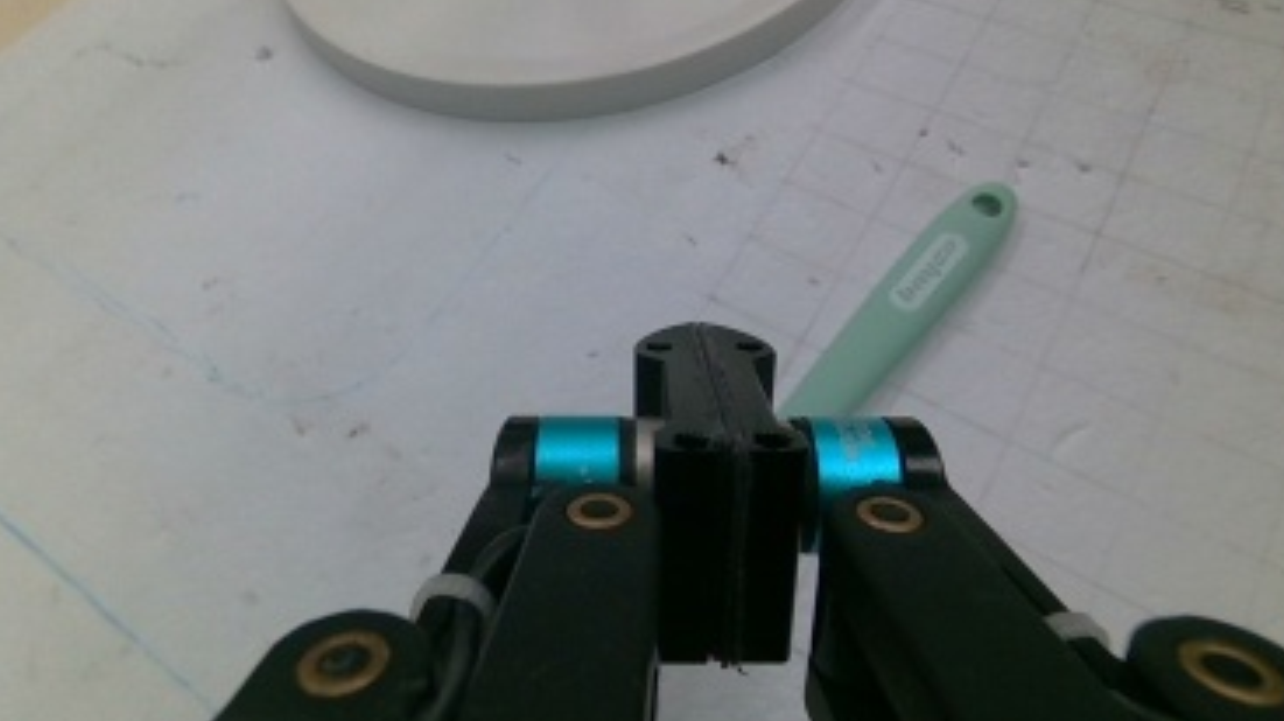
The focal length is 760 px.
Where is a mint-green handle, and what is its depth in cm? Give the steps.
Pixel: (946, 260)
Endpoints: (879, 286), (929, 330)
Apparent size = sqrt((929 - 879)^2 + (330 - 286)^2) = 67 px
True size: about 1.4 cm
Depth = focal length * true size / apparent size = 760 * 1.4 / 67 = 15.9 cm
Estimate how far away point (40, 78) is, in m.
0.250
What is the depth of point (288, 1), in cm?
23.4
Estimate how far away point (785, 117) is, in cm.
20.3
